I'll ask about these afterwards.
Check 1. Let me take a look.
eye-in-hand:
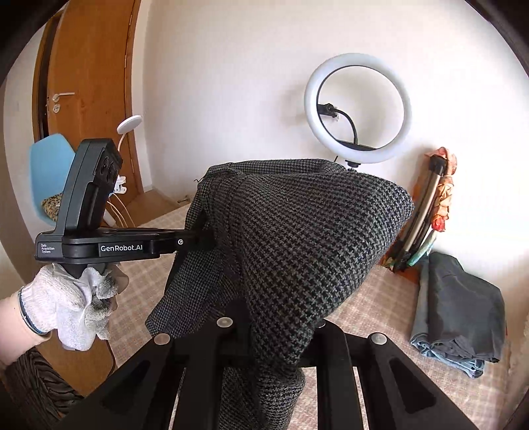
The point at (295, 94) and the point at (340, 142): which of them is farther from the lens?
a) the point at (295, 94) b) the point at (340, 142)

a)

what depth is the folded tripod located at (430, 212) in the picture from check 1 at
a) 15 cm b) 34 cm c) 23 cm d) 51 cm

b)

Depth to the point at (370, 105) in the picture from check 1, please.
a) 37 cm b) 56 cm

a)

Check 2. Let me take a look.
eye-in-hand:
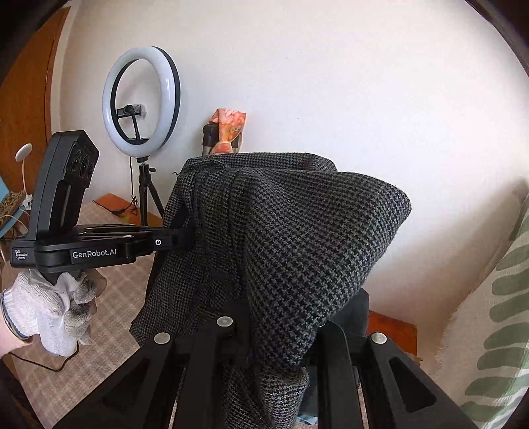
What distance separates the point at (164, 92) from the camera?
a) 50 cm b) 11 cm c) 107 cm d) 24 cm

d)

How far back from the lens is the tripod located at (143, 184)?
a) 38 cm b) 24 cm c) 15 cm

a)

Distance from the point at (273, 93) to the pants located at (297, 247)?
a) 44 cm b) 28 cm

b)

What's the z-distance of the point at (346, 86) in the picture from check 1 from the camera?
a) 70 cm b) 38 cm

b)

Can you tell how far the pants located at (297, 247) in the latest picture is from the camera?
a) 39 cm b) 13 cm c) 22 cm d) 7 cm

d)

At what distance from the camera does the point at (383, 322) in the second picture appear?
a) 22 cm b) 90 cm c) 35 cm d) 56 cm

c)

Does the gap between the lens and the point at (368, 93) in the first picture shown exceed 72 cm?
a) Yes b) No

b)

